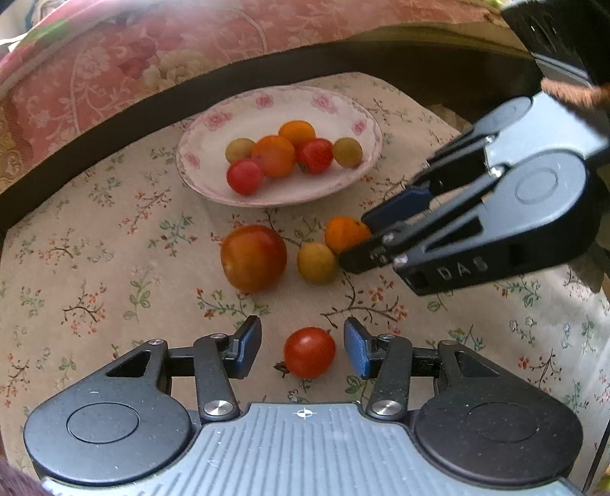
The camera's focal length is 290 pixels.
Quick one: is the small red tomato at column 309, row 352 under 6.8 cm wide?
yep
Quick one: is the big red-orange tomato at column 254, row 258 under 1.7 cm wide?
nope
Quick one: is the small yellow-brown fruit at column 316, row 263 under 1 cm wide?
nope
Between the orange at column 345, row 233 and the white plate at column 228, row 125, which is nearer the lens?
the orange
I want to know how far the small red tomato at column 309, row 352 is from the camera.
0.143 m
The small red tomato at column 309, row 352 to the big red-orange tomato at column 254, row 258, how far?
0.064 m
